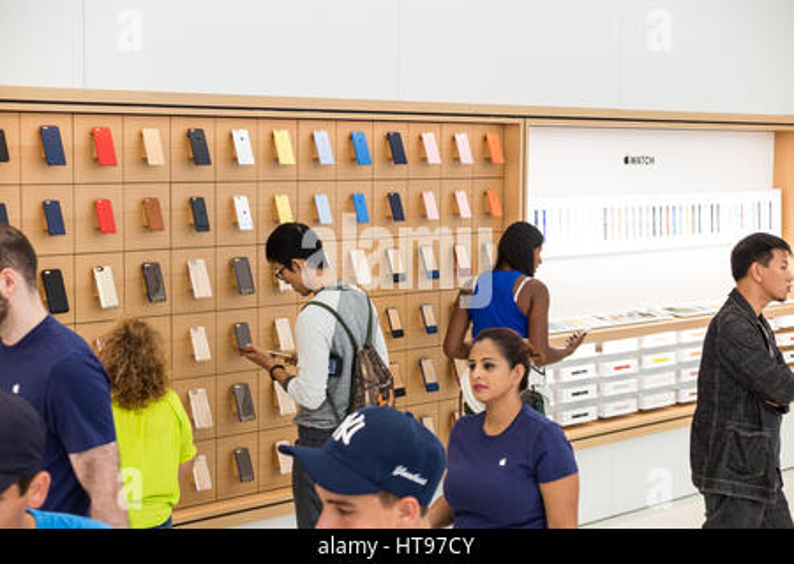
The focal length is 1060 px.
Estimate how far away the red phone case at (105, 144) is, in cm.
472.3
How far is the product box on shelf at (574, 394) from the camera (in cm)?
676.2
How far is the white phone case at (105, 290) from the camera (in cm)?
480.3
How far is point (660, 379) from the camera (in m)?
7.30
